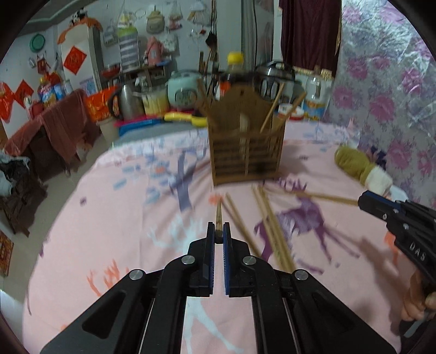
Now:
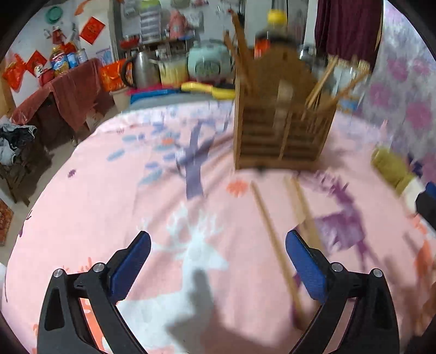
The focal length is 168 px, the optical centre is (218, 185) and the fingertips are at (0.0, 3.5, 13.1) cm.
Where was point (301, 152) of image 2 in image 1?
[263, 167]
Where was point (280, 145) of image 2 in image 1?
[244, 165]
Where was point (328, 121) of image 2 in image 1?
[280, 139]
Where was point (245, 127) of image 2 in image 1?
[216, 155]
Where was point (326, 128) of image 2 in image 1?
[279, 145]
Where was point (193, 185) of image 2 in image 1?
[183, 201]
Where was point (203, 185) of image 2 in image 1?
[191, 200]
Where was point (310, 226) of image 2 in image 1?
[272, 220]
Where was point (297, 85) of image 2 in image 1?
[254, 114]
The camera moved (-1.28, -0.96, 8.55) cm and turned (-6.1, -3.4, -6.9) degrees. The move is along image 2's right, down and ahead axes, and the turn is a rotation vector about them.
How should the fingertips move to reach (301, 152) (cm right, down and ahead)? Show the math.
In image 1: (263, 167)
Lens distortion: too large to triangulate
Estimated depth ≈ 23.5 cm
Right of the camera ≈ 12.8 cm
Down from the camera ≈ -5.1 cm
From the fingertips = (right, down, depth) − fingertips = (12.8, -5.1, 23.5) − (0.0, 3.5, 13.1) = (12.8, -8.6, 10.4) cm
Would the fingertips close on that exact spot? no
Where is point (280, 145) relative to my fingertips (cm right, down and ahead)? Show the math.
In image 1: (244, 165)
Lens distortion: too large to triangulate
Estimated depth ≈ 22.7 cm
Right of the camera ≈ 8.9 cm
Down from the camera ≈ -5.8 cm
From the fingertips = (right, down, depth) − fingertips = (8.9, -5.8, 22.7) − (0.0, 3.5, 13.1) = (8.9, -9.3, 9.6) cm
Would the fingertips close on that exact spot? no
